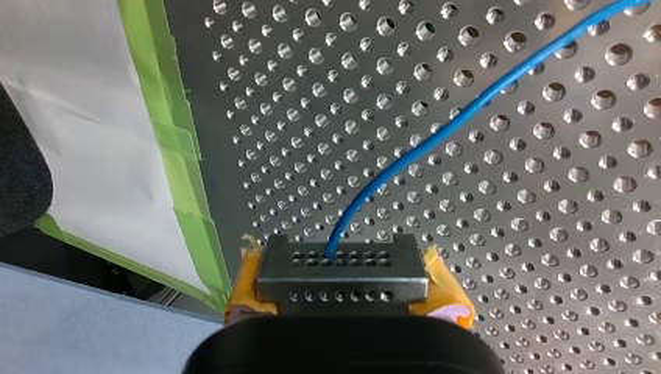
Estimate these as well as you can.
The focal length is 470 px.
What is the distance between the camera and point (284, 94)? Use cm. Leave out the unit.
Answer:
28.2
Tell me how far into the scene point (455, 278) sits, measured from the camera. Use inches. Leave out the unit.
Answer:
12.2
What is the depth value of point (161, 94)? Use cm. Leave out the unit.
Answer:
33.5
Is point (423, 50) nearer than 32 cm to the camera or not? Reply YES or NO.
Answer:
YES
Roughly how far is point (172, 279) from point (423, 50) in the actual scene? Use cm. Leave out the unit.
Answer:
41.2
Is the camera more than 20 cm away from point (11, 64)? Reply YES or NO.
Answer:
YES
